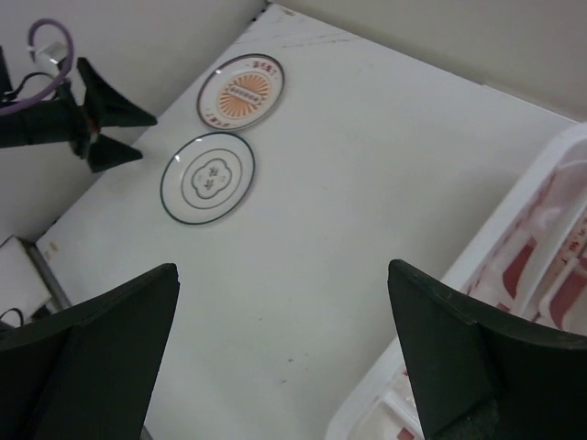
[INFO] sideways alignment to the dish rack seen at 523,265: right: 25.4 cm
